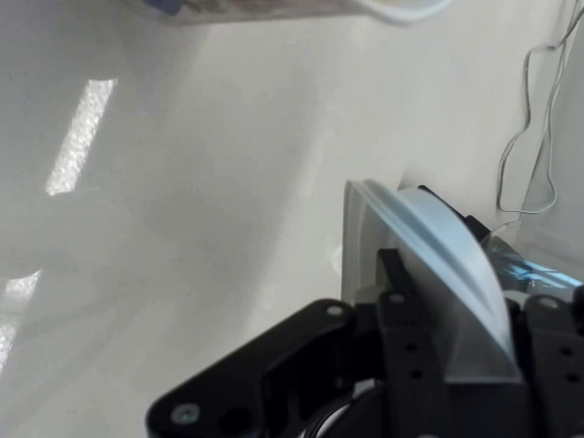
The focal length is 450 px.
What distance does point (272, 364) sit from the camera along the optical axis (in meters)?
0.099

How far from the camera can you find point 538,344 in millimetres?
94

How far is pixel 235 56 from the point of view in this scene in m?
0.199

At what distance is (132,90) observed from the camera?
17.5cm

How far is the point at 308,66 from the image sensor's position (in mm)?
225

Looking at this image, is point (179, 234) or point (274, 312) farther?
point (274, 312)

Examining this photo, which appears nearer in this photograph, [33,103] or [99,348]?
[33,103]

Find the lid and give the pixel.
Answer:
(449, 244)

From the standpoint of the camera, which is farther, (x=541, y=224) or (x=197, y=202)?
(x=541, y=224)

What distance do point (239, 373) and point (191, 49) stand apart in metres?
0.140

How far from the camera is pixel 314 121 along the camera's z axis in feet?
0.767

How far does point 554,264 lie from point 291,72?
0.220 metres

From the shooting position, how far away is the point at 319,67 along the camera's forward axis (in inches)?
9.04

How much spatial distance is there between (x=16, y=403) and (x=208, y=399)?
0.387 ft

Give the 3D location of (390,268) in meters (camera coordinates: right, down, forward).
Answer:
(0.033, 0.017, 0.146)

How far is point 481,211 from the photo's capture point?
0.364 metres

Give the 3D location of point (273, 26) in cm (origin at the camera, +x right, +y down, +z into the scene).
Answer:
(-0.8, -8.9, 20.8)

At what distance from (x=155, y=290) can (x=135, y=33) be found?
0.103 m
